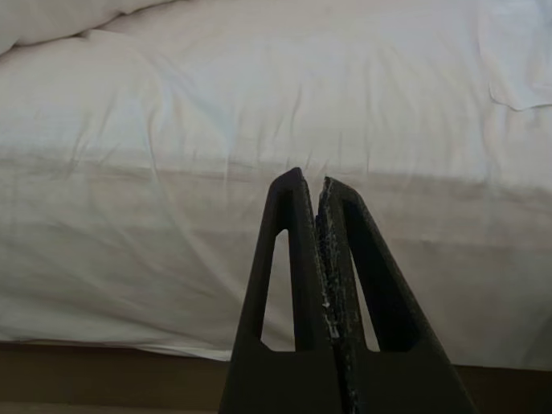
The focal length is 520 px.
If I'm looking through this camera, how far away is the surface at [529, 325]?
Answer:
0.478m
Distance, the surface at [239, 170] to the surface at [529, 325]?
Answer:
0.305m
What's the depth to the surface at [453, 38]?
Answer:
0.498m
Between the surface at [365, 46] and the surface at [239, 170], which is nearer the lens?
Answer:
The surface at [239, 170]
Depth to the surface at [500, 178], please.
Answer:
0.402m
